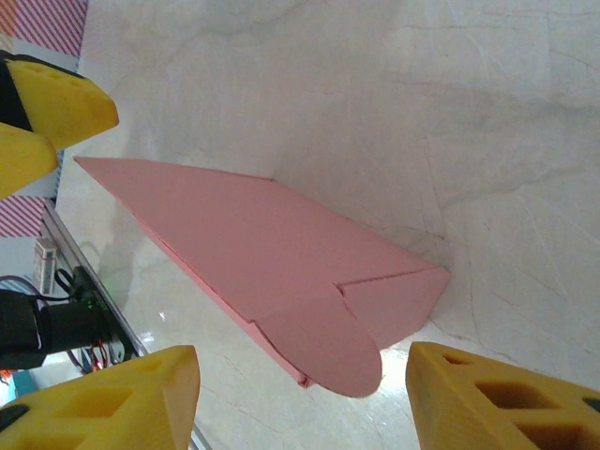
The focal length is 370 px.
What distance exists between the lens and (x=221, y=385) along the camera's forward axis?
1.094 ft

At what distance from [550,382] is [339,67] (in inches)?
8.95

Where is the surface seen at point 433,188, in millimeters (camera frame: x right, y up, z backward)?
(78, 21, -207)

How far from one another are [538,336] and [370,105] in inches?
6.21

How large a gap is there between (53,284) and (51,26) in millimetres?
422

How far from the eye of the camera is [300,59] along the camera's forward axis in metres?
0.272

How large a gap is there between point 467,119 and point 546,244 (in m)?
0.074

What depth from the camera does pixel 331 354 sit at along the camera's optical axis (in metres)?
0.101

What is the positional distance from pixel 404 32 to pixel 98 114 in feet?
0.629

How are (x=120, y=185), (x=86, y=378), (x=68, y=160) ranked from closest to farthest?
1. (x=86, y=378)
2. (x=120, y=185)
3. (x=68, y=160)

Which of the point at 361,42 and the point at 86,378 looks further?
the point at 361,42

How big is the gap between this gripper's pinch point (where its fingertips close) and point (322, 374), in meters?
0.006

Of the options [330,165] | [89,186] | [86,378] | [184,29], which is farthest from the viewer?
[89,186]

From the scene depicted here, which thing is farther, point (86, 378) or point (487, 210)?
point (487, 210)

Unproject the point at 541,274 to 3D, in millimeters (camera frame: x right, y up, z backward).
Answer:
(116, -23, -173)

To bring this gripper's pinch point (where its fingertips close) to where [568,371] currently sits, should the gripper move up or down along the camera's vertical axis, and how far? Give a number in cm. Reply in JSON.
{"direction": "down", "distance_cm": 3.1}

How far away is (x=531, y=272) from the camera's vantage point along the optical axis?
0.176 metres

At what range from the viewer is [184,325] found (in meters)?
0.374

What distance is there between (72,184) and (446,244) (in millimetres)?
601

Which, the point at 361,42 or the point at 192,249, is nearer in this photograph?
the point at 192,249

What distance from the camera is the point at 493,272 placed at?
0.187m

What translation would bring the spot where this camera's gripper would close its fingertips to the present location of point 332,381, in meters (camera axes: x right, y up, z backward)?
(0.008, -0.005, -0.001)

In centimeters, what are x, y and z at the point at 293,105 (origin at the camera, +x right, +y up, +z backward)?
(-0.1, 9.1, -27.7)

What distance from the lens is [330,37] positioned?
255 mm

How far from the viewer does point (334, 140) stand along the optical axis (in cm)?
25.2

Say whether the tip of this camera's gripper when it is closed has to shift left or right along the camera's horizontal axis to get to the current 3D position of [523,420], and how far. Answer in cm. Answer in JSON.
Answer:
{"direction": "right", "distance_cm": 3.5}

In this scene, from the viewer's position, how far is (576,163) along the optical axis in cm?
16.4
